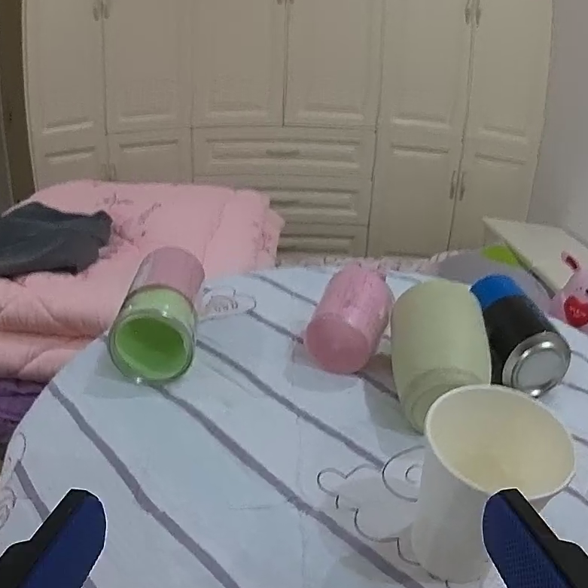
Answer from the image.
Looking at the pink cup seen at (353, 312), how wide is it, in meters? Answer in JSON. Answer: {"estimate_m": 0.055}
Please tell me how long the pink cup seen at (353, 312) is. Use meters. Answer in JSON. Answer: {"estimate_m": 0.096}
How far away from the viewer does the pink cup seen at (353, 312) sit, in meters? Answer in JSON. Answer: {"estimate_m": 0.357}
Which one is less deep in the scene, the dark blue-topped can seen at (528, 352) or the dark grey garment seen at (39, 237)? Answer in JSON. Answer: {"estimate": "dark blue-topped can"}
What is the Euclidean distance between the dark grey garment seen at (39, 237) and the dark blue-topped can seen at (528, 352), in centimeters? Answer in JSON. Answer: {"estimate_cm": 102.6}
